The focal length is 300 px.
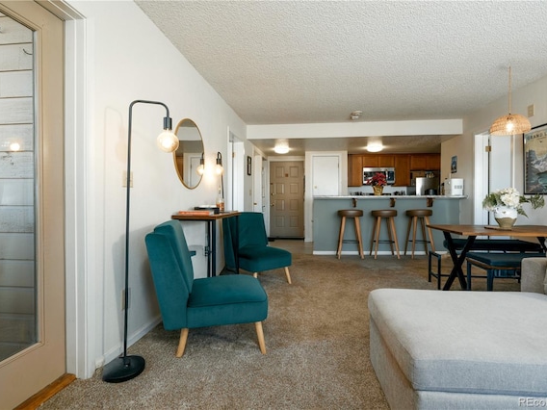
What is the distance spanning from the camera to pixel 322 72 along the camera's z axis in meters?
3.23

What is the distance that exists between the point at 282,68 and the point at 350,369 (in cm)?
276

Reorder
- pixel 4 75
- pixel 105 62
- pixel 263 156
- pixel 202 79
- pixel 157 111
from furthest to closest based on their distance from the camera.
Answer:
pixel 263 156
pixel 202 79
pixel 157 111
pixel 105 62
pixel 4 75

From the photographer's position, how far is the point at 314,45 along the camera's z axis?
2644 millimetres

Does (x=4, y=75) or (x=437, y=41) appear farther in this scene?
(x=437, y=41)

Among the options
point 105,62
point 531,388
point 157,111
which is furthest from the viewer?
point 157,111

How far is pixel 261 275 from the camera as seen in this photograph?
12.5ft

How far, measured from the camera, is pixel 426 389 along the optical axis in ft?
3.35

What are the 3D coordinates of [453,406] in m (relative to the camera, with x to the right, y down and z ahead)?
(0.61, 0.68, 1.01)

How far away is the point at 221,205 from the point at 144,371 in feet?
6.41

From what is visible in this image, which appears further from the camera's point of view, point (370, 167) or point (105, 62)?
point (370, 167)

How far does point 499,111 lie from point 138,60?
4522 mm

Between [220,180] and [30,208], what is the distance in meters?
2.53

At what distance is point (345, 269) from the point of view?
4.21 metres

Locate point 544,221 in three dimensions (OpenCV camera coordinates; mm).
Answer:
(2967, 185, 3296)

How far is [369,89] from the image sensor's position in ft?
12.4

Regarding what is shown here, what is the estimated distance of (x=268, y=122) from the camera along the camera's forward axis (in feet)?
17.7

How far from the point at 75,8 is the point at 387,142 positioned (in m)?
5.62

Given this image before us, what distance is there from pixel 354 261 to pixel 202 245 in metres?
2.59

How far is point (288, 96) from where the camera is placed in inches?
157

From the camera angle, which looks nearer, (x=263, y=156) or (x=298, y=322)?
(x=298, y=322)

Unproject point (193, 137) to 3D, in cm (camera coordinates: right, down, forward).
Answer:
(-81, -68, 300)

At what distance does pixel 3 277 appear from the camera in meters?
1.35
